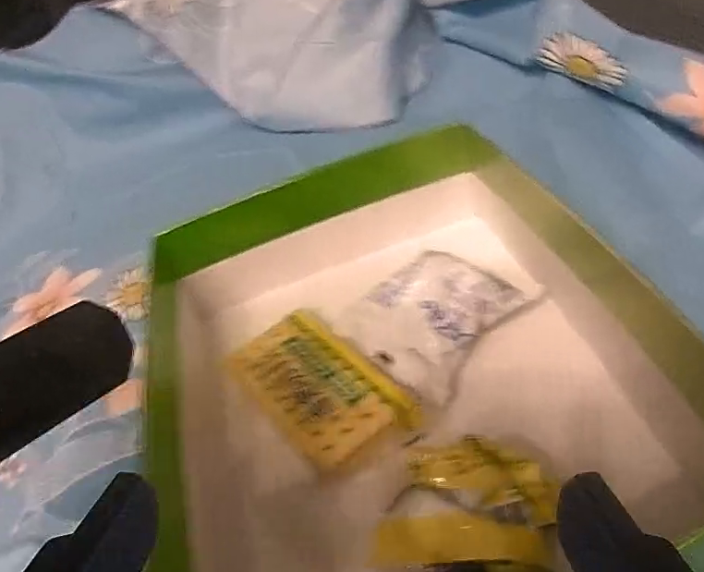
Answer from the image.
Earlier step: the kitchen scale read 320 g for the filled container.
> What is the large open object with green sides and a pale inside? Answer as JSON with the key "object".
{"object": "box"}
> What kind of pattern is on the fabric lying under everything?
It has a floral pattern, including daisies and peach-coloured flowers.
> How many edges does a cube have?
A cube has 12 edges.
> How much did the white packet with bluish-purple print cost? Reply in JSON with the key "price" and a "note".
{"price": null, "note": "The price can't be told from the photo."}
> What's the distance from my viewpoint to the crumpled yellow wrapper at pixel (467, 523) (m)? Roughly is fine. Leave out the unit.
0.17
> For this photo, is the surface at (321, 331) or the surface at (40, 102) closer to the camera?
surface at (321, 331)
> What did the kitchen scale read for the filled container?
320 g
